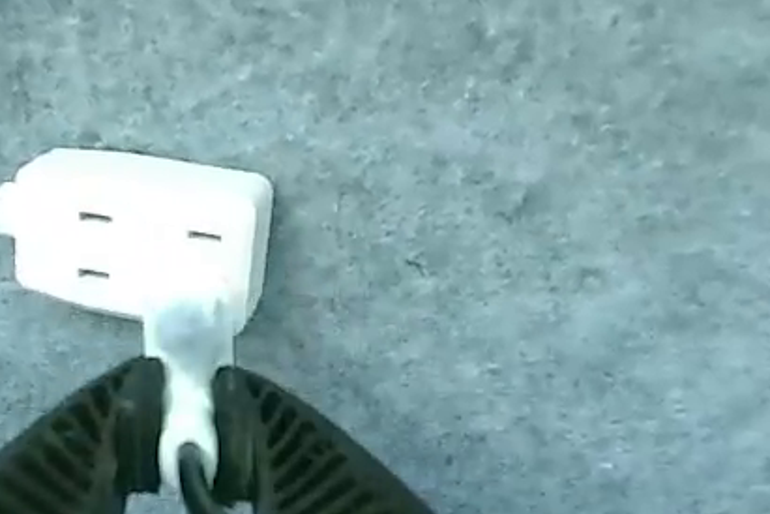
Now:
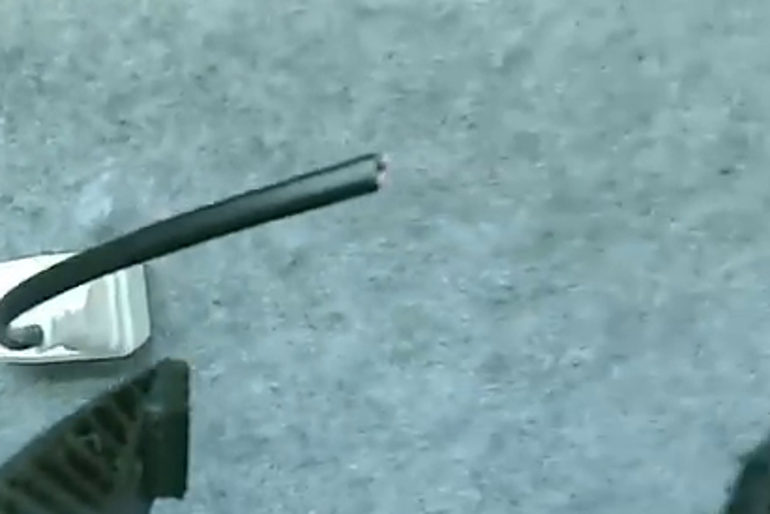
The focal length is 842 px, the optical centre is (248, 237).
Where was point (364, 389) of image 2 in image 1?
[625, 367]
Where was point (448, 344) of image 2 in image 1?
[746, 301]
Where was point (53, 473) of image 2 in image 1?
on the gripper
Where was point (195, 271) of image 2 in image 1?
[379, 219]
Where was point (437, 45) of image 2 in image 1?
out of view
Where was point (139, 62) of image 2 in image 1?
out of view
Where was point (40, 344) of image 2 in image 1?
moved
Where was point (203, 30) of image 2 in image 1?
out of view
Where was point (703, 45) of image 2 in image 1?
out of view
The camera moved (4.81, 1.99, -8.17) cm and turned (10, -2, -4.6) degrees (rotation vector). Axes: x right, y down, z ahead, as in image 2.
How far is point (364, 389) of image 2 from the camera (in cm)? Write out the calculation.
In image 1: (625, 367)
Lens distortion: small
Corrected for the turn = (625, 367) rotated by (-10, 2, 4.6) degrees = (661, 560)
Shift in x = 661 - 364 = 297 px
Pixels from centre = 661 - 248 = 413 px
Depth = (focal length * move right - pixels from centre * move ahead) / shift = (842 * 4.81 - 413 * (-8.17)) / 297 = (4050.02 - (-3374.21)) / 297 = 7424.23 / 297 = 25.0 cm
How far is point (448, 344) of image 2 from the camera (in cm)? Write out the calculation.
In image 1: (746, 301)
Lens distortion: small
Corrected for the turn = (746, 301) rotated by (-10, 2, 4.6) degrees = (791, 499)
Shift in x = 791 - 448 = 343 px
Pixels from centre = 791 - 248 = 543 px
Depth = (focal length * move right - pixels from centre * move ahead) / shift = (842 * 4.81 - 543 * (-8.17)) / 343 = (4050.02 - (-4436.31)) / 343 = 8486.33 / 343 = 24.7 cm
